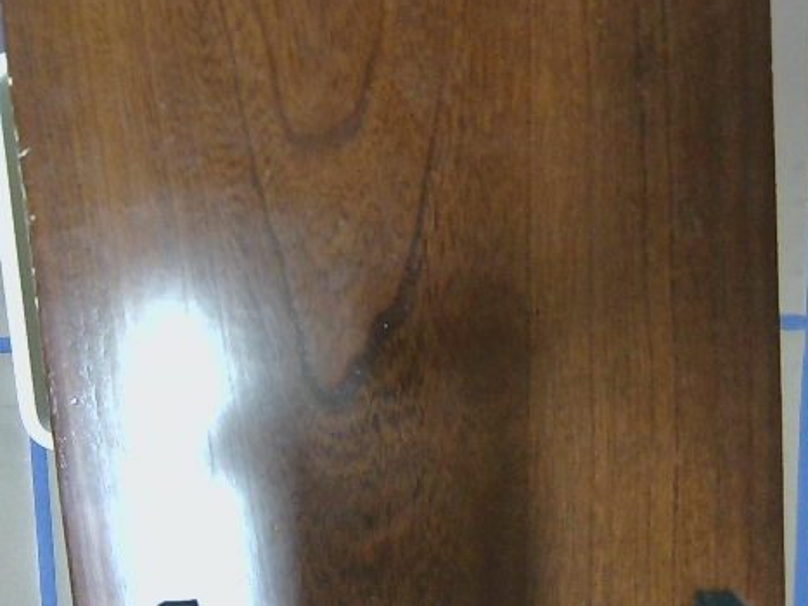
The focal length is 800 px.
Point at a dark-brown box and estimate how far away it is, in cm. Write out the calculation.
Position in the image: (391, 286)
Endpoints: (43, 311), (775, 289)
Span in pixels = √((775 − 43)² + (311 − 289)²) = 732 px
Actual span ≈ 25.7 cm
Depth = focal length × actual span / span in pixels = 800 × 25.7 / 732 = 28.1 cm
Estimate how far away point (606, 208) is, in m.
0.280
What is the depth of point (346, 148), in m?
0.276
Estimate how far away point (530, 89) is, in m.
0.275
